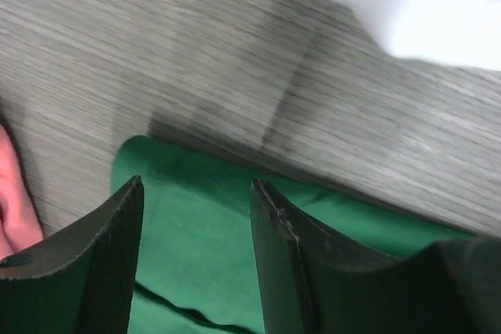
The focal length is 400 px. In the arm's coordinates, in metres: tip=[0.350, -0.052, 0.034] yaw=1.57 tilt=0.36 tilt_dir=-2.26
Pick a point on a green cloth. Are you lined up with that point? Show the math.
Green cloth: at (198, 322)
Going straight down, the gripper lands at: (215, 149)
Error right in the image ~ -0.008 m
Error up in the image ~ -0.140 m
Image right, in the arm's axes = (cos(yaw), sin(yaw)) = (cos(1.57), sin(1.57)) = (0.001, 1.000)
Image up, in the arm's axes = (-sin(yaw), cos(yaw)) = (-1.000, 0.001)
Move = error right * image right + error up * image up = -0.008 * (0.001, 1.000) + (-0.140) * (-1.000, 0.001) = (0.140, -0.008) m
New position = tip + move = (0.350, -0.052) + (0.140, -0.008) = (0.490, -0.060) m
Length of the move = sqrt(0.140**2 + (-0.008)**2) = 0.140 m
Lined up (within 0.02 m)? 0.140 >= 0.02, so no
